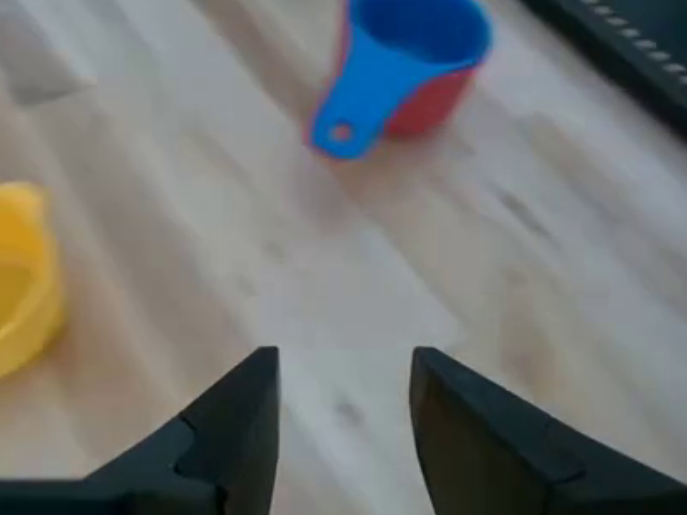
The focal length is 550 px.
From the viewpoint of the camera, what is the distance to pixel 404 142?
0.338 m

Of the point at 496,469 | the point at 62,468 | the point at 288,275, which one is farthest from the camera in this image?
the point at 288,275

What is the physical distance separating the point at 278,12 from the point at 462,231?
206 mm

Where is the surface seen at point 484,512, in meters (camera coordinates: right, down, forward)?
(0.019, 0.034, 0.074)

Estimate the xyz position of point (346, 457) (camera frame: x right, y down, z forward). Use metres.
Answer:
(0.001, 0.082, 0.224)

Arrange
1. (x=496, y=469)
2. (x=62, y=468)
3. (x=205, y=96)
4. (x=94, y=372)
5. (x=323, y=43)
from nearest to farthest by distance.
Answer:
(x=496, y=469) → (x=62, y=468) → (x=94, y=372) → (x=205, y=96) → (x=323, y=43)

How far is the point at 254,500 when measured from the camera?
7.7cm

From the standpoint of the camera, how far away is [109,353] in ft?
0.772

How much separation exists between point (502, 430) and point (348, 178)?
254 millimetres

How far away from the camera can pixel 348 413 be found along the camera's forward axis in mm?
235

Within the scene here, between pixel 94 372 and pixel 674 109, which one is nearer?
pixel 94 372

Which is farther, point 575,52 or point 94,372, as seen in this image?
point 575,52

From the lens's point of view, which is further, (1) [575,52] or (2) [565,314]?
(1) [575,52]

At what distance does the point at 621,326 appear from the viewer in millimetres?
280

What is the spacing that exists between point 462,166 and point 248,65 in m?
0.148

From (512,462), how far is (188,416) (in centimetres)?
4.1

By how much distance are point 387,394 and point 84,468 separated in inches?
5.04

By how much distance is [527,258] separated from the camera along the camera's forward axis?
29.3 centimetres

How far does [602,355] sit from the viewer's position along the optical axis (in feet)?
0.885

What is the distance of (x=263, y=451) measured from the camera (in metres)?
0.082

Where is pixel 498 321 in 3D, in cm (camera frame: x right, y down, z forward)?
(7.4, 3.1, 27.0)

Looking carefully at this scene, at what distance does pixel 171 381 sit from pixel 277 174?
0.131 metres

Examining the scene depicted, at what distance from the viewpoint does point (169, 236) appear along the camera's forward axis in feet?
0.901
